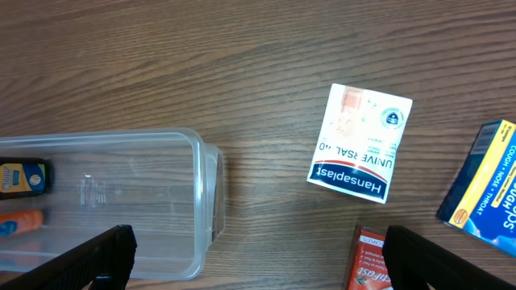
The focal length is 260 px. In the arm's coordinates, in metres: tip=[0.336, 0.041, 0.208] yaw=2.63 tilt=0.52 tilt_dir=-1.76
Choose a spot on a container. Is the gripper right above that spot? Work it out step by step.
Container: at (139, 178)
Where the gripper would land: (288, 185)
Gap right in the picture: about -0.199 m
Gap up in the picture: about 0.003 m
Picture right, in the arm's axes = (cos(yaw), sin(yaw)) = (cos(2.63), sin(2.63)) = (-0.872, 0.490)
Picture up, in the arm's axes = (-sin(yaw), cos(yaw)) = (-0.490, -0.872)
Move = gap right * picture right + gap up * picture up = -0.199 * (-0.872, 0.490) + 0.003 * (-0.490, -0.872) = (0.172, -0.100) m
New position = tip + move = (0.336, 0.041) + (0.172, -0.100) = (0.508, -0.059) m
Distance to move = sqrt(0.172^2 + (-0.100)^2) = 0.199 m
Lined up (within 0.02 m)? 0.199 >= 0.02, so no
